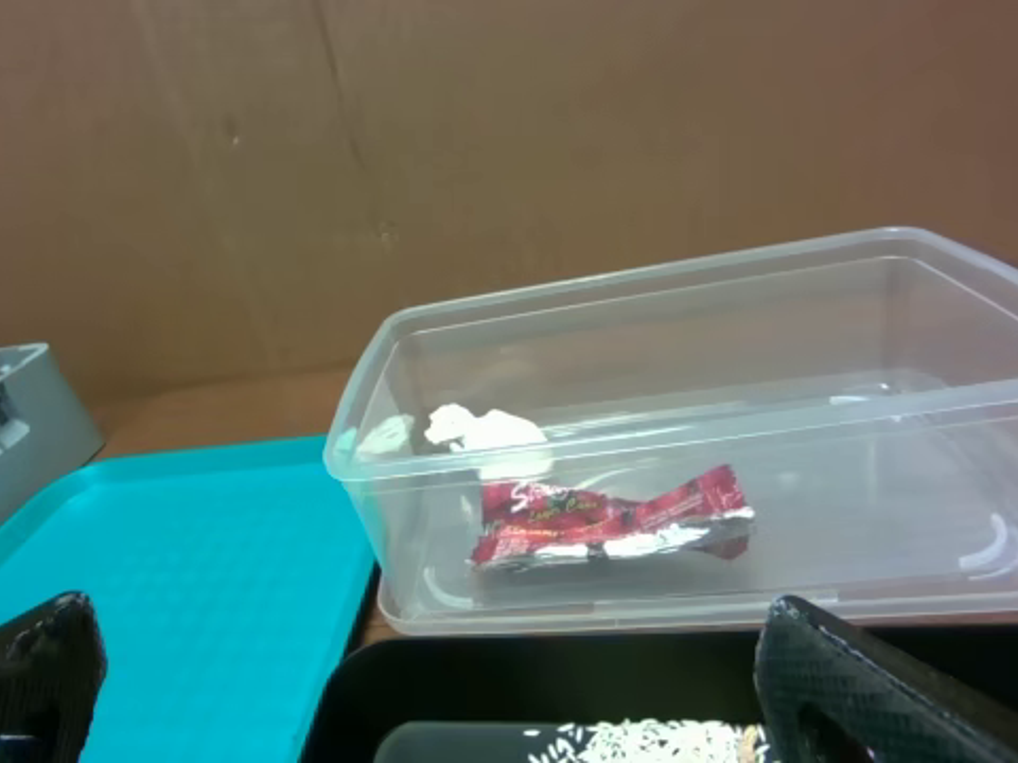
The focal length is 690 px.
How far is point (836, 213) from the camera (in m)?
0.542
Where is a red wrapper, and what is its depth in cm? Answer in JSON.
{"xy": [552, 526], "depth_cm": 31.9}
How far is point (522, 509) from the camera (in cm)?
30.8
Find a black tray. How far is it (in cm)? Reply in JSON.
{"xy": [543, 681], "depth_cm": 27.2}
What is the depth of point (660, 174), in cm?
54.4
